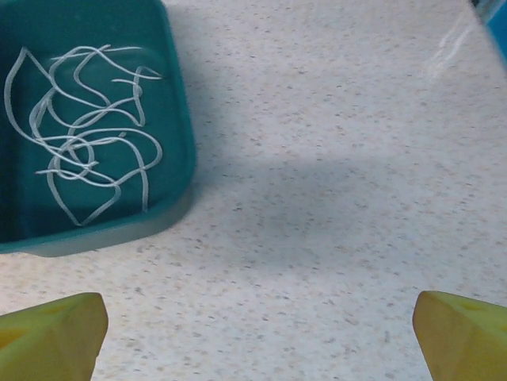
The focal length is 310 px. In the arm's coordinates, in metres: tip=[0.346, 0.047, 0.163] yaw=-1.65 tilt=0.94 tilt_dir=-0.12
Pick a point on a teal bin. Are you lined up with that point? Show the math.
Teal bin: pixel (46, 28)
Where the gripper would land if lowered vertically: (246, 335)
Offset right in the image ≈ -0.194 m
Offset up in the image ≈ 0.262 m
Image right, in the arm's axes = (cos(yaw), sin(yaw)) = (cos(-1.65), sin(-1.65)) = (-0.079, -0.997)
Image up, in the arm's axes = (-sin(yaw), cos(yaw)) = (0.997, -0.079)
Move = offset right × image right + offset up × image up = -0.194 × (-0.079, -0.997) + 0.262 × (0.997, -0.079) = (0.277, 0.173) m
Target = tip + move = (0.346, 0.047) + (0.277, 0.173) = (0.623, 0.220) m
Distance to move = √(0.277² + 0.173²) = 0.327 m
Lined up (within 0.02 m)? 0.327 ≥ 0.02, so no
